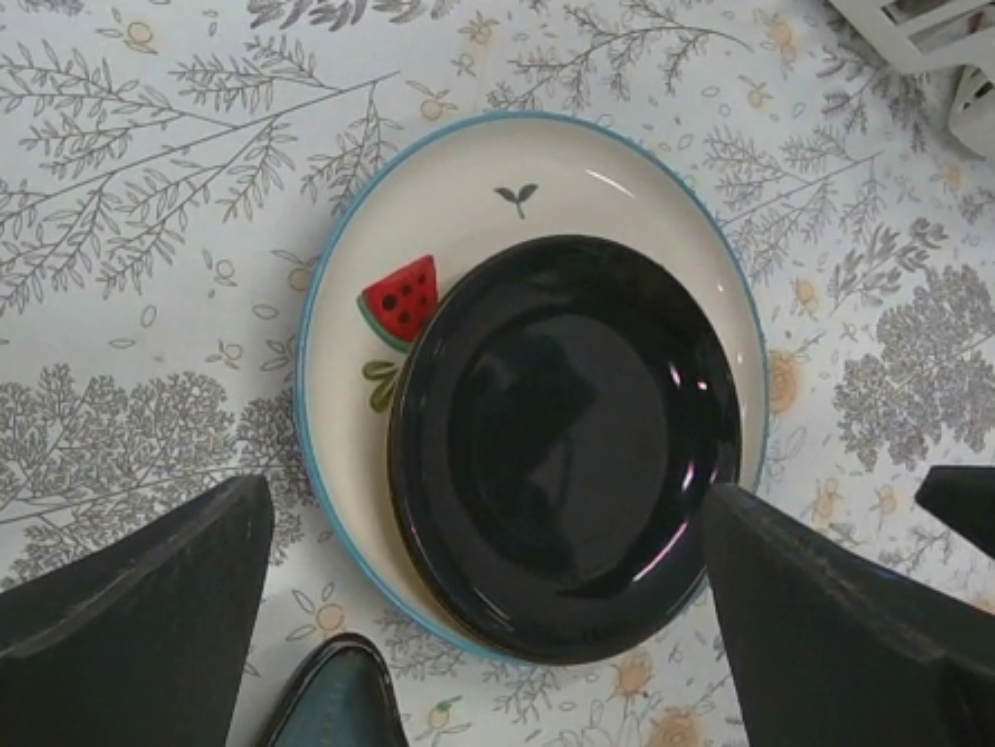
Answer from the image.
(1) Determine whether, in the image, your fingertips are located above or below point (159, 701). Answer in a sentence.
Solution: In the image, the fingertips are above point (159, 701).
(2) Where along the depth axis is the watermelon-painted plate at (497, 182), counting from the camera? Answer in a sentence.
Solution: The z-distance from the camera to the watermelon-painted plate at (497, 182) is 329 mm.
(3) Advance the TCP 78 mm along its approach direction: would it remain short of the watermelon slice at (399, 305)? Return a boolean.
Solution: true
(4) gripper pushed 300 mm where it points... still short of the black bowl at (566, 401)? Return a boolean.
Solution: false
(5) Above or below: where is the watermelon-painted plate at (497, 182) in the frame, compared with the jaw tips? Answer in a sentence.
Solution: In the frame, the watermelon-painted plate at (497, 182) is above the jaw tips.
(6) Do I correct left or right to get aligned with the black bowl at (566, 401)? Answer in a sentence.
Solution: Measured against the claw, the black bowl at (566, 401) lies right.
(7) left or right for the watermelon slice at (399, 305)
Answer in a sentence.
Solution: To reach the watermelon slice at (399, 305), the hand has to go left.
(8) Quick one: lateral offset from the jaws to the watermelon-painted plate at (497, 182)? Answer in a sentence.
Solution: Taken left-right from the claw, the watermelon-painted plate at (497, 182) is located 2 mm right.
